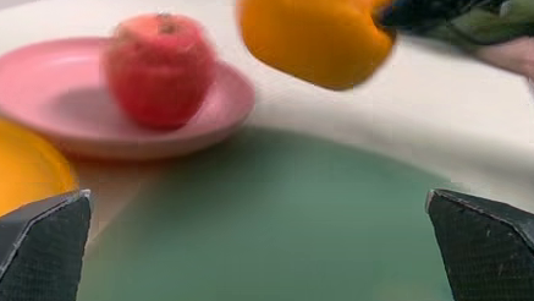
The red-pink apple at 158,66 lies at roughly 30 centimeters from the camera.
The red-pink apple at 158,66 has a width of 7 centimeters.
